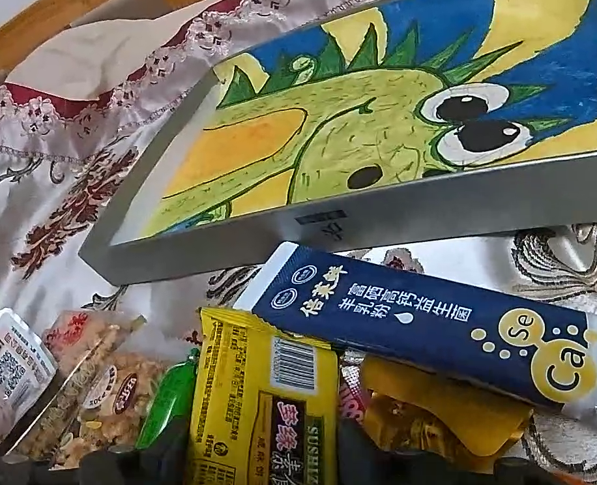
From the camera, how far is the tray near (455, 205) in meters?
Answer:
About 0.190 m
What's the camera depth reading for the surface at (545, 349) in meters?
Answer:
About 0.145 m
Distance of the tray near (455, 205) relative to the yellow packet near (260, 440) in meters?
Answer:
About 0.120 m
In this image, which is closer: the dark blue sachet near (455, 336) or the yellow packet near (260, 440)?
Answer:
The yellow packet
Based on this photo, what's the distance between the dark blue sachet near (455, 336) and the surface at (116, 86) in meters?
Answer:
About 0.513 m
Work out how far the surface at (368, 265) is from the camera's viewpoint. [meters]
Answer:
About 0.196 m
